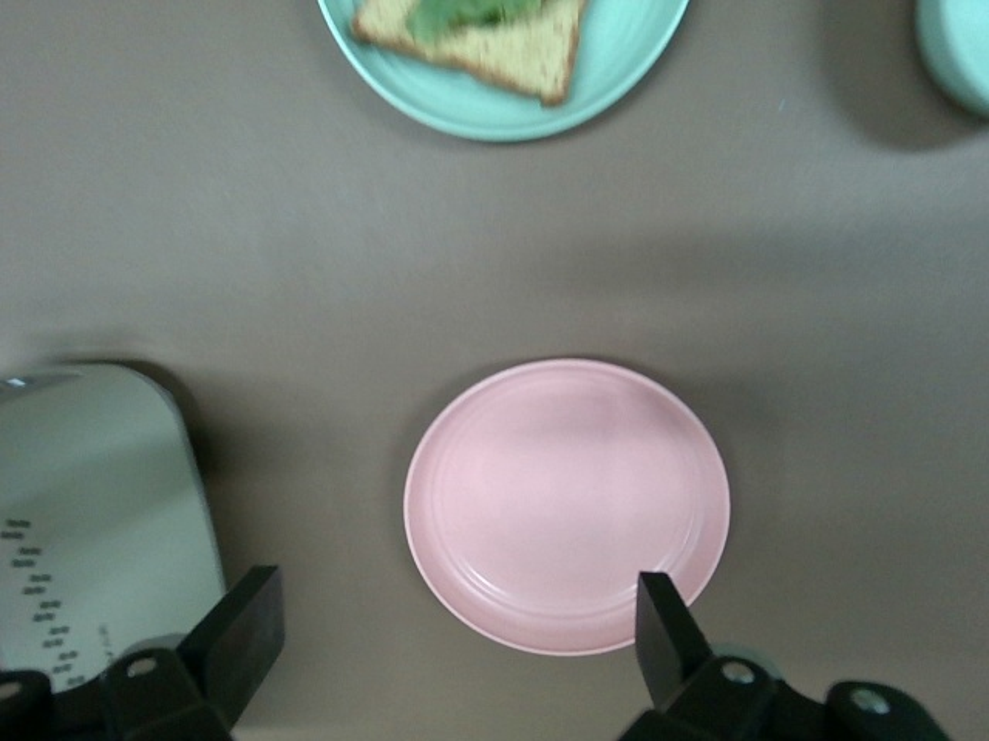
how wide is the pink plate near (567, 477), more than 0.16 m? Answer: yes
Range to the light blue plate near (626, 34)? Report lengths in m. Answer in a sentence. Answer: From the viewpoint of this photo, the light blue plate near (626, 34) is 0.315 m away.
